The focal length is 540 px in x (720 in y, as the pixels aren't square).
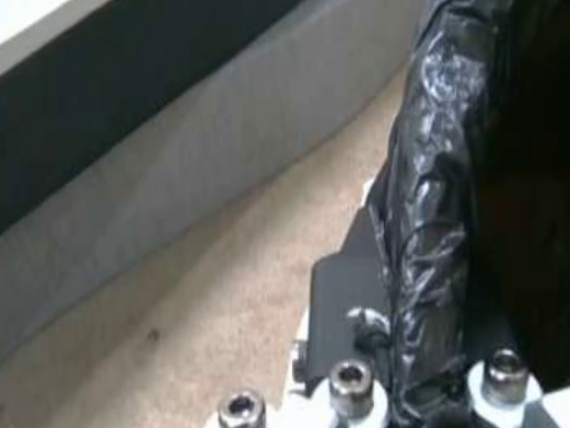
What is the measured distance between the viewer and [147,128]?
741 millimetres

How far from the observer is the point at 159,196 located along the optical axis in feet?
2.599

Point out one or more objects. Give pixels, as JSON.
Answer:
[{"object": "black liner", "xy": [441, 180]}]

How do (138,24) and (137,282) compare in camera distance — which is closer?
(138,24)

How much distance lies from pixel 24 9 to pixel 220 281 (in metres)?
0.337

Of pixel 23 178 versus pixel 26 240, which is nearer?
pixel 23 178

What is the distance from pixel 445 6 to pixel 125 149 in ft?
2.229

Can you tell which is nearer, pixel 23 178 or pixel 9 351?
pixel 23 178

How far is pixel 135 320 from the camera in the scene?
2.409ft

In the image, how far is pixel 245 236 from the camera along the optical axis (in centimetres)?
78.6

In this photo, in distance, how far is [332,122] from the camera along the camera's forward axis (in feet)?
2.934

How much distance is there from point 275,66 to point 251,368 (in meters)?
0.349

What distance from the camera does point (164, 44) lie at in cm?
68.6

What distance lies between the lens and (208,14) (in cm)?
71.7

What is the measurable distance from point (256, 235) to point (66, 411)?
29.7cm

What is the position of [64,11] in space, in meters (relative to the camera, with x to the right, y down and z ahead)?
(-0.216, -0.148, 0.552)

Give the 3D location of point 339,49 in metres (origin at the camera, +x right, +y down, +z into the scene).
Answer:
(0.087, -0.192, 0.857)

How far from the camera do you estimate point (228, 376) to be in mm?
625
